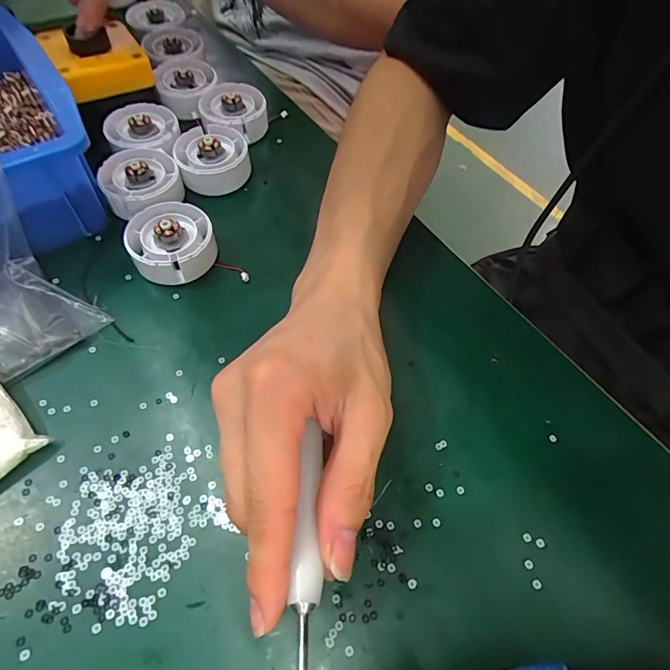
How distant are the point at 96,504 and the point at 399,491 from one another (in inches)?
5.96

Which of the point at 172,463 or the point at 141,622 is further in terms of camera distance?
the point at 172,463

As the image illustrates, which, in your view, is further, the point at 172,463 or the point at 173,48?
the point at 173,48

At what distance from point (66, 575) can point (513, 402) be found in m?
0.245

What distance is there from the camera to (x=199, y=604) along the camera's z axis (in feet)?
0.639

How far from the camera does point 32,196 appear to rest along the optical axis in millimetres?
248

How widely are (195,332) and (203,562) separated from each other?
0.128 metres

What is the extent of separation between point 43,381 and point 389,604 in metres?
0.216

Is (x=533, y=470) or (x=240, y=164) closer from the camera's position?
(x=533, y=470)

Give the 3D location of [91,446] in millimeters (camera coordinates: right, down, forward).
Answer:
(-127, 58, 226)

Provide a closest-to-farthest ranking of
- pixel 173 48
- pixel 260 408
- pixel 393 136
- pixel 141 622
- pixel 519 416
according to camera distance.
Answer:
pixel 260 408, pixel 141 622, pixel 519 416, pixel 393 136, pixel 173 48

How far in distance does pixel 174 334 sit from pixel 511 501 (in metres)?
0.213

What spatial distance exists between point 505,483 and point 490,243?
3.797 feet

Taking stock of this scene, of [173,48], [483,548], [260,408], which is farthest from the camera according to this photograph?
[173,48]

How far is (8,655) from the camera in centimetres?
18.1

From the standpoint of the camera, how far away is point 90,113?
1.052 feet

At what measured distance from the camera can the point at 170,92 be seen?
13.87 inches

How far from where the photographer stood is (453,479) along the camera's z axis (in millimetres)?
230

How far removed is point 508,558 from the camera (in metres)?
0.212

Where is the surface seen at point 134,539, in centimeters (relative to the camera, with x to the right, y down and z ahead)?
(-9.5, 9.7, 20.6)

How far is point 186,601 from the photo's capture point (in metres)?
0.195

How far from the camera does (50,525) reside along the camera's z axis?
0.206 m

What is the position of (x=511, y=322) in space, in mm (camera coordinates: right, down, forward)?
(117, -8, 284)
